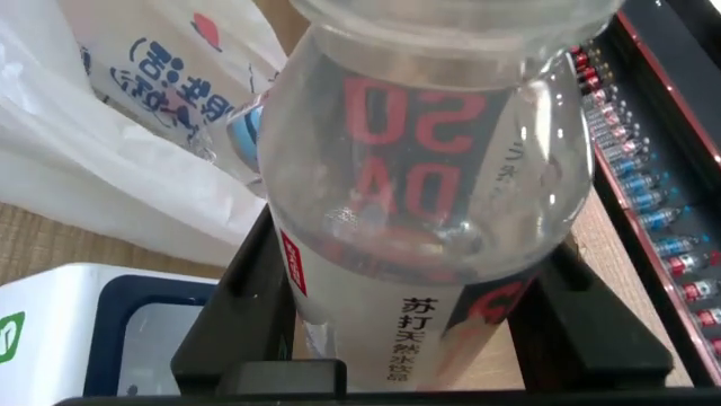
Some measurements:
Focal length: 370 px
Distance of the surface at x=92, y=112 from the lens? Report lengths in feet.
The surface at x=92, y=112 lies at roughly 0.5 feet from the camera.
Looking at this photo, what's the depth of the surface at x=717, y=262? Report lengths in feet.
The surface at x=717, y=262 appears at a camera distance of 4.8 feet.
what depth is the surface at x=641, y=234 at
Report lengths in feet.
The distance between the camera and the surface at x=641, y=234 comes out to 5.2 feet.
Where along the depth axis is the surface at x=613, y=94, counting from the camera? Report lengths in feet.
The distance between the lens and the surface at x=613, y=94 is 5.9 feet.
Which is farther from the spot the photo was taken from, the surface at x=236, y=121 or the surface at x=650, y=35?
Between the surface at x=236, y=121 and the surface at x=650, y=35, the more distant from the lens is the surface at x=650, y=35.
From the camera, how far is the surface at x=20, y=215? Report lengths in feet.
Relative to the camera, the surface at x=20, y=215 sits at a depth of 0.6 feet.
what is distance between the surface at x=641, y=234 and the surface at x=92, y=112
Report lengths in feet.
The segment joining the surface at x=641, y=234 and the surface at x=92, y=112 has a length of 6.5 feet.
